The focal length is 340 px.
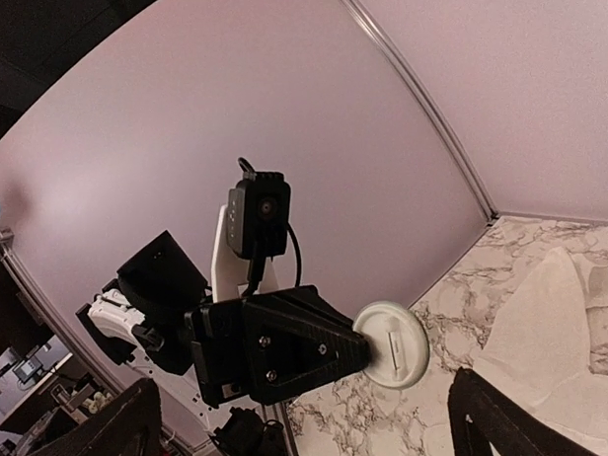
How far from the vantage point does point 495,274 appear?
612 millimetres

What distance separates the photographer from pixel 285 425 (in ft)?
2.074

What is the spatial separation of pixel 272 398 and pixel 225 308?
60 mm

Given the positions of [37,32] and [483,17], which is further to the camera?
[37,32]

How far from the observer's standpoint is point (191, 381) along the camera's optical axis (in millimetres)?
482

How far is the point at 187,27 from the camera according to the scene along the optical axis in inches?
25.82

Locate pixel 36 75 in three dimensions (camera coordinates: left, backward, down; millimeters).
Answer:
(2539, -2303, -1453)

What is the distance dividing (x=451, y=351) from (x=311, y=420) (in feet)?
1.001

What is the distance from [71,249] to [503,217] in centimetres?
102.9

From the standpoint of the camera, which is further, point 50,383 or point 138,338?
point 50,383

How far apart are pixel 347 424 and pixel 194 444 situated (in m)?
0.452

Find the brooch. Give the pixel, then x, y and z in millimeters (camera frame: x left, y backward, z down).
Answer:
(391, 344), at (-39, -142, 52)

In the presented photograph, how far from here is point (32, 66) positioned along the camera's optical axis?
2.205m

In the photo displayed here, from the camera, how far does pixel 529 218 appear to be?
66.8 centimetres

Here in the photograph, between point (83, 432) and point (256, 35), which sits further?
point (256, 35)

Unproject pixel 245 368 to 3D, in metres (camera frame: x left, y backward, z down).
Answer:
(0.036, -0.195, 0.086)

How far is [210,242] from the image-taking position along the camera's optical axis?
708 millimetres

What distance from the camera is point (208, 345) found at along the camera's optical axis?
7.29 inches
